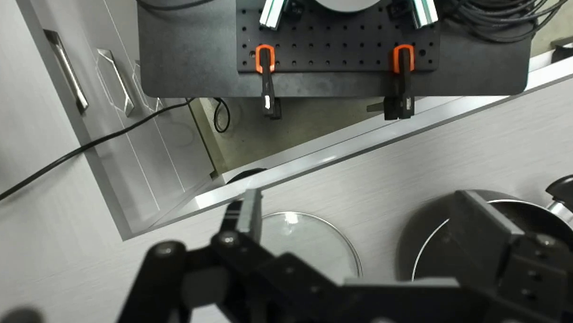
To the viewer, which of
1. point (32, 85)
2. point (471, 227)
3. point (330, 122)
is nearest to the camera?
point (471, 227)

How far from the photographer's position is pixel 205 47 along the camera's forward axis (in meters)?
0.565

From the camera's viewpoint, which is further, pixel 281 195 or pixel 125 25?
pixel 125 25

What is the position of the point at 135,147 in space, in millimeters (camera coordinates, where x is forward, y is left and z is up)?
(921, 398, 37)

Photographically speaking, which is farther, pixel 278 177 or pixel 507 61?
pixel 278 177

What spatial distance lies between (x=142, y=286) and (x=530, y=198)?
25.63 inches

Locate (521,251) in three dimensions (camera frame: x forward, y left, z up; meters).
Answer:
(0.109, -0.074, -0.029)

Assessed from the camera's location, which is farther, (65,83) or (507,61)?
(65,83)

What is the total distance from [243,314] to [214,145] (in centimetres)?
150.8

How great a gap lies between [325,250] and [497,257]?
495 mm

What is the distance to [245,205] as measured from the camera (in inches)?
5.56

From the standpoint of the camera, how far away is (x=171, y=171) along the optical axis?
1102mm

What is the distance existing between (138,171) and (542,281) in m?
0.928

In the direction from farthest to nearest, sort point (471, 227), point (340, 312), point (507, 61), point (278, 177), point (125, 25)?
point (125, 25)
point (278, 177)
point (507, 61)
point (471, 227)
point (340, 312)

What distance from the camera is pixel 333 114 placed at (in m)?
1.548

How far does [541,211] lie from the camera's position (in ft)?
1.491

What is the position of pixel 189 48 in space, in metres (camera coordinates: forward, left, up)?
(0.567, 0.158, 0.184)

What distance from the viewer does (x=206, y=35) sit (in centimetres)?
56.2

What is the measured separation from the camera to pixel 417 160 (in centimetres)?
57.7

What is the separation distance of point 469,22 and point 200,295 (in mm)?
568

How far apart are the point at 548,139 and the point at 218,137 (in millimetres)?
1287

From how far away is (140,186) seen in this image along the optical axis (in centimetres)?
88.3

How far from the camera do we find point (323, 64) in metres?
0.542
